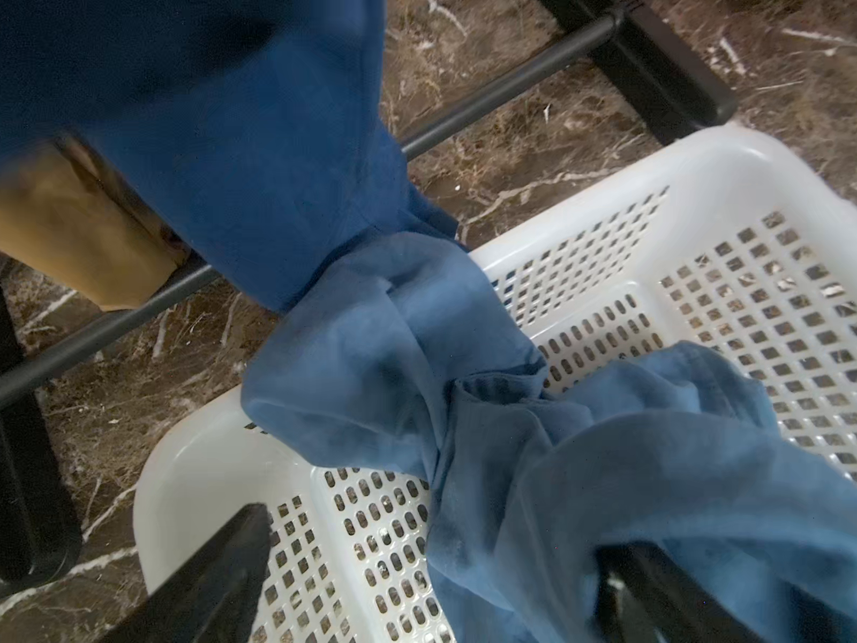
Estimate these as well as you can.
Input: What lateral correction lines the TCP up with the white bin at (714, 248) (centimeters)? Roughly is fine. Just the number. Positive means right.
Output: 17
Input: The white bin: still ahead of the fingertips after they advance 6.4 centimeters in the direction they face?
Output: Yes
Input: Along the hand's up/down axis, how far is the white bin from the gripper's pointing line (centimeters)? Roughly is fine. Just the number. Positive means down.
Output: -3
